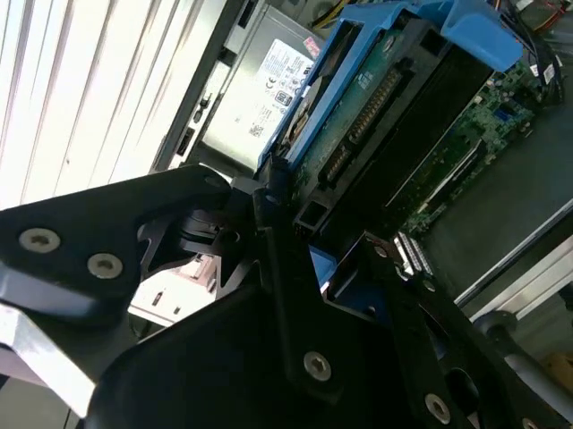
> What's the depth to the spot at pixel <248, 142> in m?
0.301 m
> I'd like to know which is nearer the camera: the spot at pixel <185, 154> or the spot at pixel <72, 87>.
the spot at pixel <185, 154>
> How far does the spot at pixel <513, 257> lie from the point of view of this shot in m?
0.347 m
> Please tell me the depth of the spot at pixel <299, 328> as seen from the camera. I need it in m.
0.073 m
